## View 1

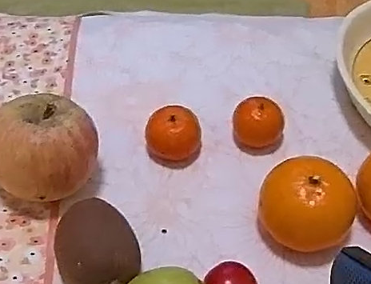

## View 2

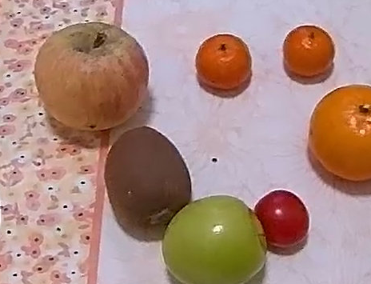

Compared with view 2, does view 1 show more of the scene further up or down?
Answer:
up
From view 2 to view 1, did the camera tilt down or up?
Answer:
up
